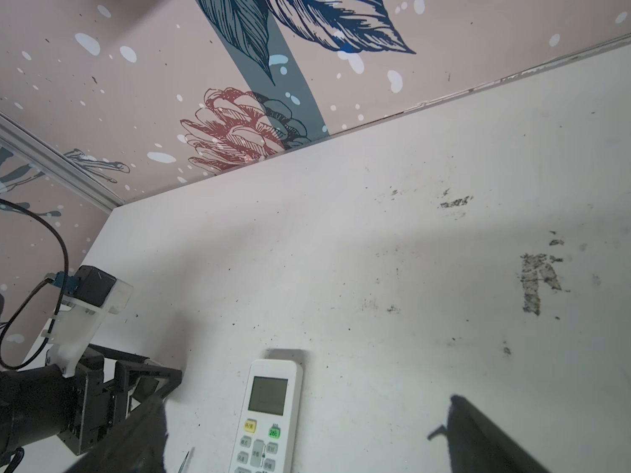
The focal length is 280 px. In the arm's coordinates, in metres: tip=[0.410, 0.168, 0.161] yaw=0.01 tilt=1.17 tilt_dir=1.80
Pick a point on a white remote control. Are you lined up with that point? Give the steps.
White remote control: at (259, 472)
Spot straight below the gripper: (401, 446)
Gap right in the picture ~ -0.110 m
Gap up in the picture ~ -0.013 m
Picture right, in the arm's axes = (cos(yaw), sin(yaw)) = (cos(0.01), sin(0.01)) = (1.000, 0.010)
Picture up, in the arm's axes = (-sin(yaw), cos(yaw)) = (-0.010, 1.000)
Move = gap right * picture right + gap up * picture up = -0.110 * (1.000, 0.010) + (-0.013) * (-0.010, 1.000) = (-0.110, -0.014) m
Target = tip + move = (0.410, 0.168) + (-0.110, -0.014) = (0.300, 0.154) m
Distance to move = sqrt((-0.110)**2 + (-0.014)**2) = 0.111 m
Lined up (within 0.02 m)? 0.111 >= 0.02, so no
